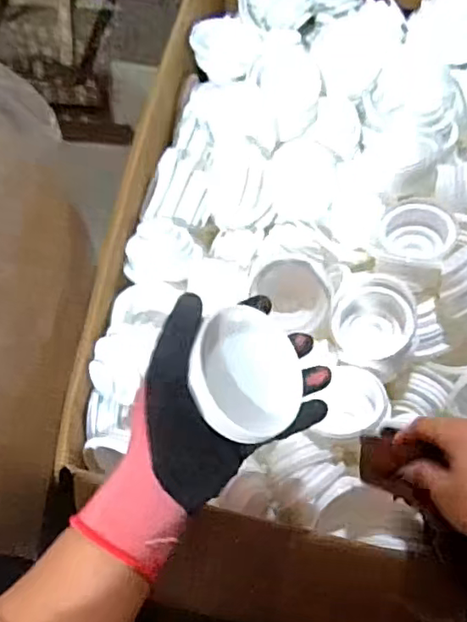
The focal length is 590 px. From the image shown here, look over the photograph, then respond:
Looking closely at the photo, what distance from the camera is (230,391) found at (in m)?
0.385

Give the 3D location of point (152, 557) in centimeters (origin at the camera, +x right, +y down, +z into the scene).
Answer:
(-4.8, 14.6, 32.5)

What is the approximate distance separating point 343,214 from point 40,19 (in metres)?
0.844

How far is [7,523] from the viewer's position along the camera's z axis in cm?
51.5

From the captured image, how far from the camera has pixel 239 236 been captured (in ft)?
2.274

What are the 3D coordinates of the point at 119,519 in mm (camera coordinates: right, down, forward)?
(-67, 122, 327)

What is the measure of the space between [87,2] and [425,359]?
0.941m

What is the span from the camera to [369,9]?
76.7cm

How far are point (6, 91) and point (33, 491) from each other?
0.387 metres

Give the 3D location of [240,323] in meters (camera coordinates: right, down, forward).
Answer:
(0.004, 0.012, 0.408)

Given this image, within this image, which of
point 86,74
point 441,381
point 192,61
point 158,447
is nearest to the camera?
point 158,447

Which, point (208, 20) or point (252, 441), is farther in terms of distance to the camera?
point (208, 20)

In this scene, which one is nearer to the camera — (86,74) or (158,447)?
(158,447)

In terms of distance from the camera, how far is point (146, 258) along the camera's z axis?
62.9cm

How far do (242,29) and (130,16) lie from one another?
1.609ft

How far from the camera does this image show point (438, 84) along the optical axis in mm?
743

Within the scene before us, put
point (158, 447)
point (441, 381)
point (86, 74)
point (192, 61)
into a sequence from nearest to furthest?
point (158, 447) < point (441, 381) < point (192, 61) < point (86, 74)

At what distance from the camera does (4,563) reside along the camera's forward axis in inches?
15.75

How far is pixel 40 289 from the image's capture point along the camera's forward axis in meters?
0.599

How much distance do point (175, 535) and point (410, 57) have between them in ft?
2.106

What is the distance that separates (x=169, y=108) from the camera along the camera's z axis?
0.769 metres

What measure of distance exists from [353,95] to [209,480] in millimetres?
570
